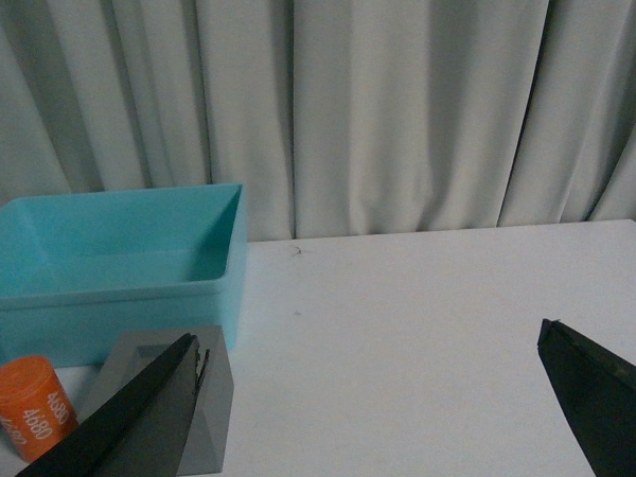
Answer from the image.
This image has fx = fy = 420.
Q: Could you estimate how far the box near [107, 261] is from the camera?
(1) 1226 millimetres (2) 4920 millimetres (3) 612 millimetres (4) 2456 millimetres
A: 3
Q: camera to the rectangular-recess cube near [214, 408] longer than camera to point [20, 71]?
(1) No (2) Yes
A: 1
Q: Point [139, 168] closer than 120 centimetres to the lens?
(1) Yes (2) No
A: 1
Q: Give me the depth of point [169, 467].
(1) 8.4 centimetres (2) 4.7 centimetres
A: 1
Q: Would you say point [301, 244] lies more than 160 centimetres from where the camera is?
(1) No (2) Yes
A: 1
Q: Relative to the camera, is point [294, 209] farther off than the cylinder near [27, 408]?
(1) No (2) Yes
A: 2
